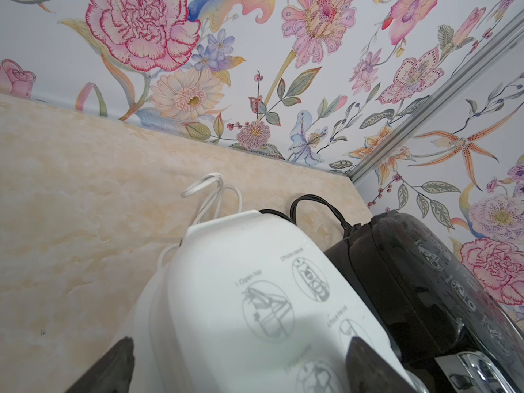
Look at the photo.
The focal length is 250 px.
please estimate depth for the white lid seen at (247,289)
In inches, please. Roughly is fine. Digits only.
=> 4
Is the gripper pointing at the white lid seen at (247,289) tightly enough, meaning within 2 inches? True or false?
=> True.
